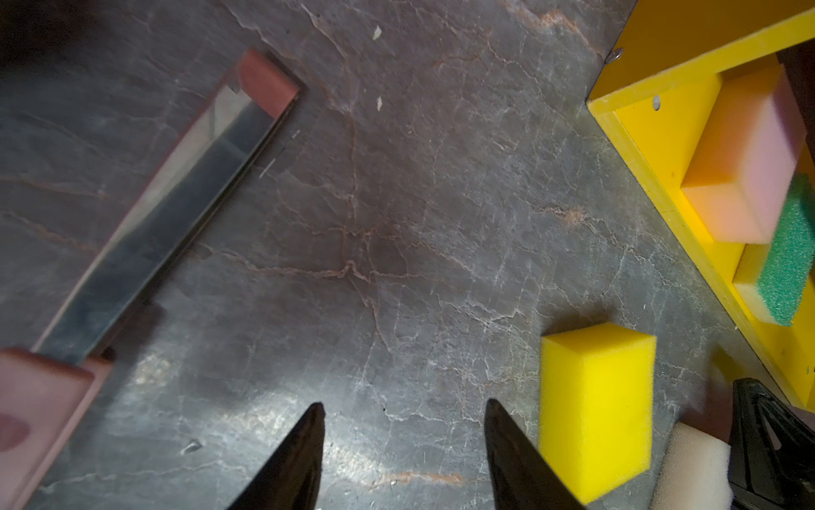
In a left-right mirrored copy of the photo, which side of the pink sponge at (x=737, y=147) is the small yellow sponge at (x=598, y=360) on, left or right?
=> right
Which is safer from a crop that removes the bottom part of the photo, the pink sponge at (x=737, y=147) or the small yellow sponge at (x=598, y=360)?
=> the pink sponge
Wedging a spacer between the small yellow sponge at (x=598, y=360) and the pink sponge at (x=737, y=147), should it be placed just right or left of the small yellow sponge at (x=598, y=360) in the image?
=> right
